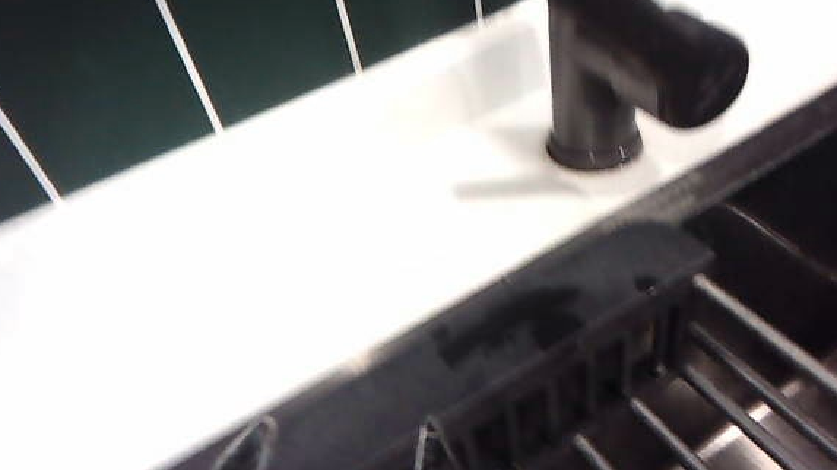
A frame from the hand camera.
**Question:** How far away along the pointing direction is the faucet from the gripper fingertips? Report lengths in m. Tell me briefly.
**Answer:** 0.193 m more.

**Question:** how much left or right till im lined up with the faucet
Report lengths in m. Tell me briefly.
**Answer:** Approximately 0.094 m to the right.

